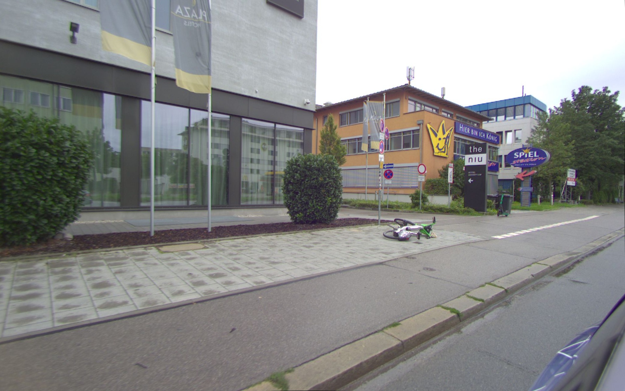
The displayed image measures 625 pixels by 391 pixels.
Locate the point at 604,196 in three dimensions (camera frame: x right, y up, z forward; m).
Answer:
(33.95, -0.55, 37.08)

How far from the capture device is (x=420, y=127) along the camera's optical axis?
1109 inches

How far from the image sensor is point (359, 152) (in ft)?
109

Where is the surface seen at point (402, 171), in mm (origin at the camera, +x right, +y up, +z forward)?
(8581, 1731, 29452)

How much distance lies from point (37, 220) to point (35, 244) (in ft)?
1.39

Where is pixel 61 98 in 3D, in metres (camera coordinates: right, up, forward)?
(-7.45, 2.69, 9.73)

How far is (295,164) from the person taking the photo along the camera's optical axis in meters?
10.4

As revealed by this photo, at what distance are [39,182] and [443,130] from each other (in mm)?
29567

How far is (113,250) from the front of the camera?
18.7 ft

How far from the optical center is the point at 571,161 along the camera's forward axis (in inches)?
1378

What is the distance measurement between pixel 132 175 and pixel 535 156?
1023 inches

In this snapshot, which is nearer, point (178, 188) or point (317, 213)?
point (317, 213)

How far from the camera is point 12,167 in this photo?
525cm

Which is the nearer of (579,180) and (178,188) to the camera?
(178,188)

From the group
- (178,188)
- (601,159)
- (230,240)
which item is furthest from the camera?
(601,159)

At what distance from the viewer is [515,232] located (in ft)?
35.0

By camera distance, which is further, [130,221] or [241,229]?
[130,221]

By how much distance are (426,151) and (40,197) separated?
27.0 m

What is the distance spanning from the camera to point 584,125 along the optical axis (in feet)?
115

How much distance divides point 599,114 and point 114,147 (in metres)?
58.5

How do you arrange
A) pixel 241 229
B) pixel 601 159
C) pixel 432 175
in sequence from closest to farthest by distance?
pixel 241 229, pixel 432 175, pixel 601 159

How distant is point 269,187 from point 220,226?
17.7 ft

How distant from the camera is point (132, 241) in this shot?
638 centimetres
